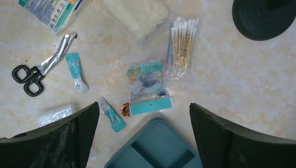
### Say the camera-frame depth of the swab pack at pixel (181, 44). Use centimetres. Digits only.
27.2

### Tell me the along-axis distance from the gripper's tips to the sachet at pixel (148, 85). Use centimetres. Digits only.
9.5

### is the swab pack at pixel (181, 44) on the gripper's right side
yes

